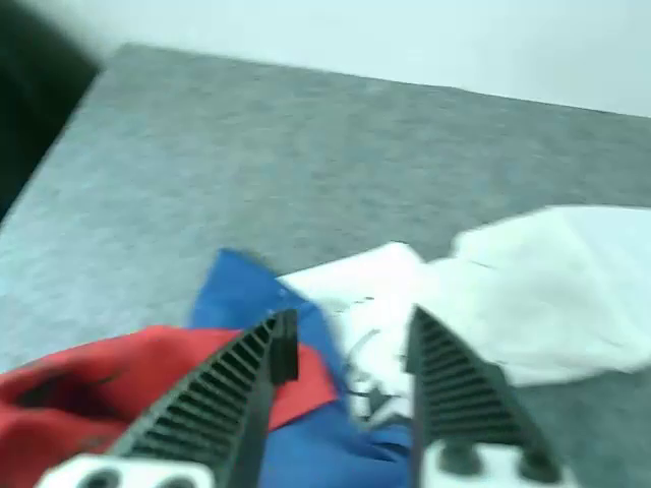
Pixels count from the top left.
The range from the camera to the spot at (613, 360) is 0.326 m.
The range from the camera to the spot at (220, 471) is 0.078 m.
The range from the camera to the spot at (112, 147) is 0.464 m.
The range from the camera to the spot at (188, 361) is 0.280 m.
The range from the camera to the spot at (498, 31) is 0.380 m.
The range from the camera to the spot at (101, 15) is 0.506 m.
